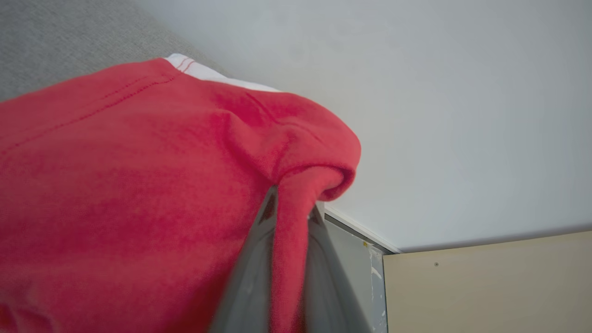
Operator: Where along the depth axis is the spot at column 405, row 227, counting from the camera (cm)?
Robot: 71.8
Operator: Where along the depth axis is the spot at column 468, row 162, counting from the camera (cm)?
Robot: 45.3
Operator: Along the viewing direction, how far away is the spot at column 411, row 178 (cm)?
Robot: 51.8
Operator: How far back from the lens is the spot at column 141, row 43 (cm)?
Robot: 15.9
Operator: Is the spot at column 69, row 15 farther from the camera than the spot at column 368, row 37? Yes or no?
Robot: no
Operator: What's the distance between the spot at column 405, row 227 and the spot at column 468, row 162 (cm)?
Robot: 32.3
